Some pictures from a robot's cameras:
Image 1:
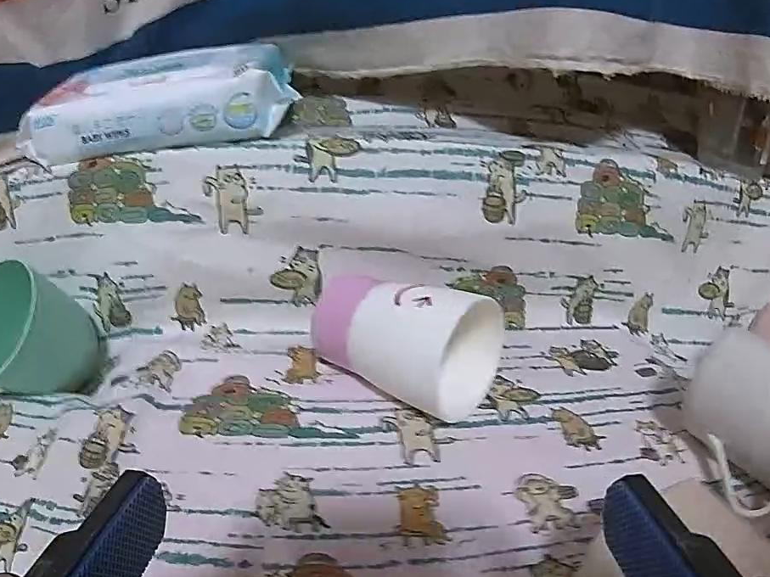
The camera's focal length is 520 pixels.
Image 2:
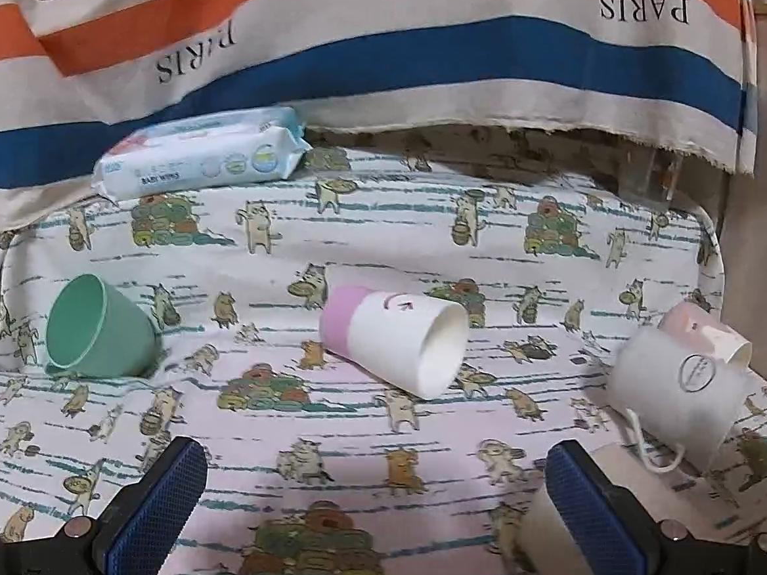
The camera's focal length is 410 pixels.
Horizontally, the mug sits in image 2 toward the right.
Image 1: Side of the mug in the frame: right.
